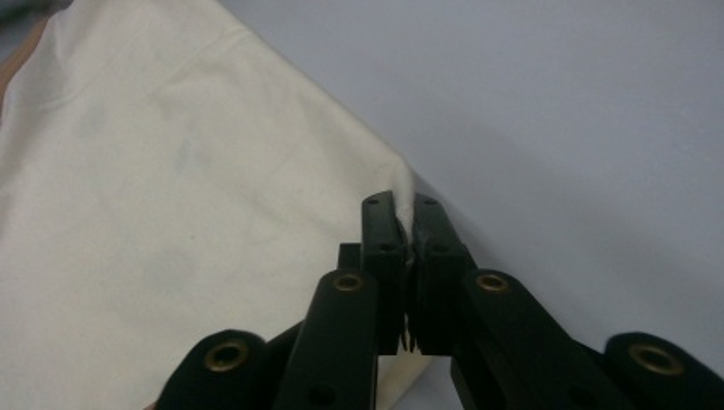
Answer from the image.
I want to know how far the surface at (554,226) is from the camera.
=> 14.0 centimetres
Guess how far the surface at (296,84) is from the lens.
=> 18.3 centimetres
Camera distance of the surface at (99,371)?
=> 13.5 centimetres
If I'm looking through this camera, how far away is the surface at (598,58)?
=> 17.9 centimetres
